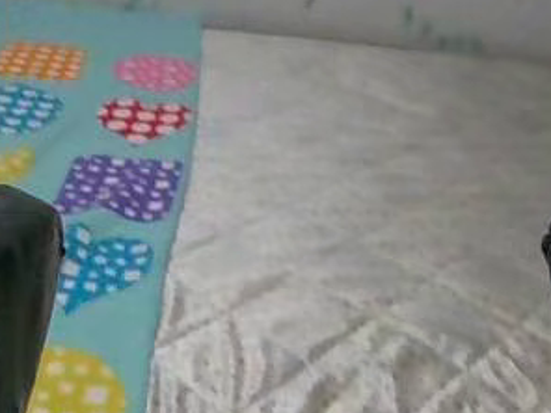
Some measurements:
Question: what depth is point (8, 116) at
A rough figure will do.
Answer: 97cm.

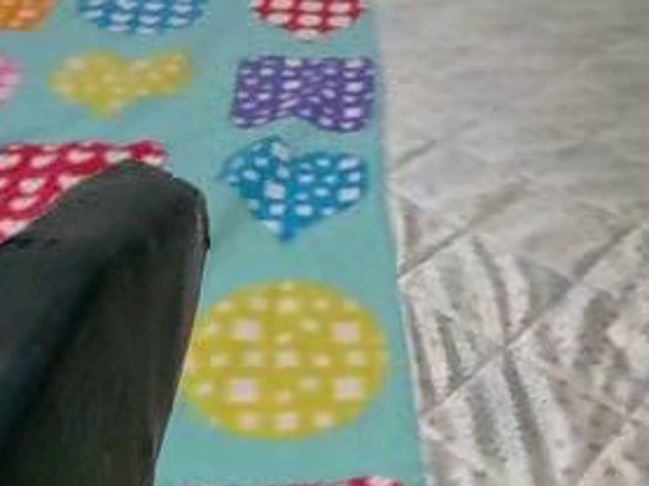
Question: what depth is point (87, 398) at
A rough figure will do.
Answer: 7cm.

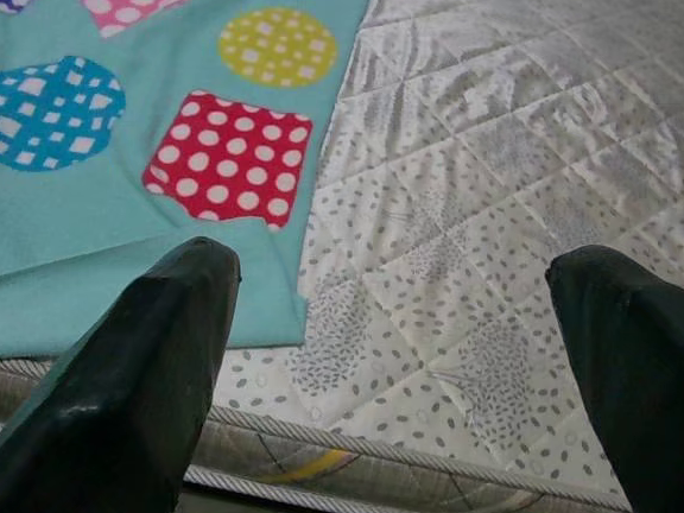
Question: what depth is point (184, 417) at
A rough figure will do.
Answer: 8cm.

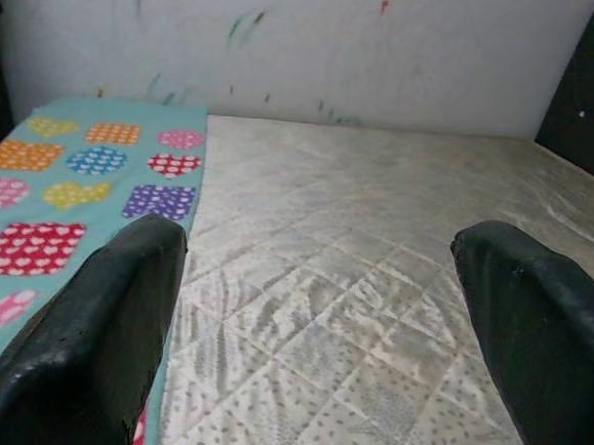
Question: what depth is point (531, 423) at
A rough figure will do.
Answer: 8cm.

